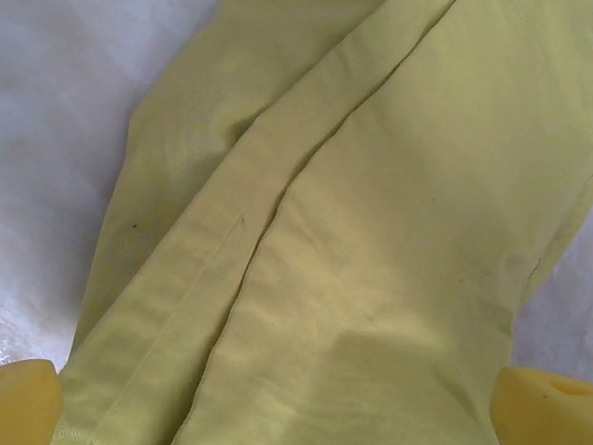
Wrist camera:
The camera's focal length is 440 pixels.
- sensor-to-point [383, 348] distance: 9.6 in
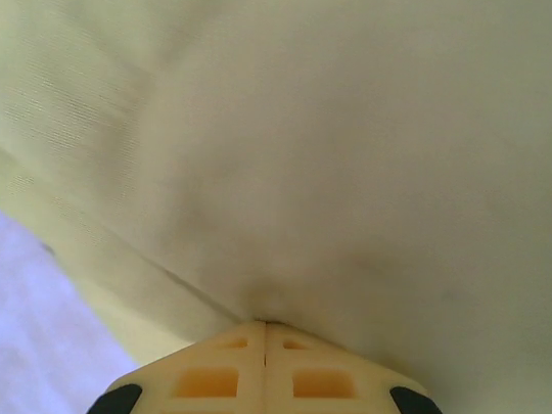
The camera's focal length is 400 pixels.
- sensor-to-point [311, 140] distance: 4.3 in
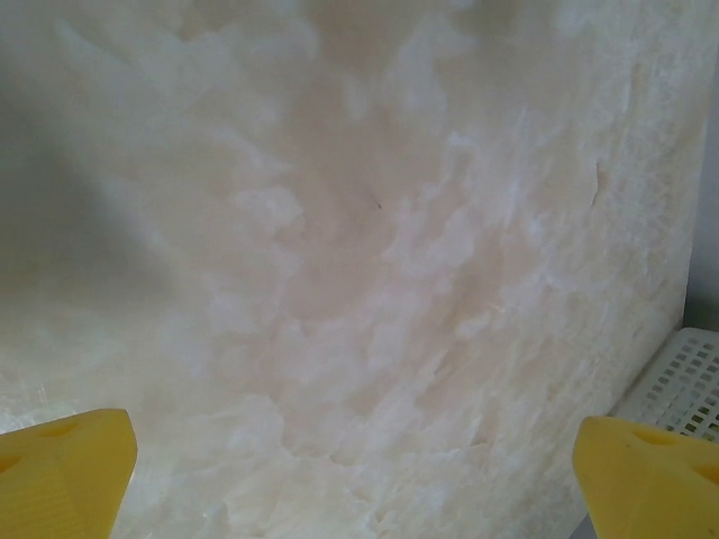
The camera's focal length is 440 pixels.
- sensor-to-point [100, 84] distance: 3.6 in
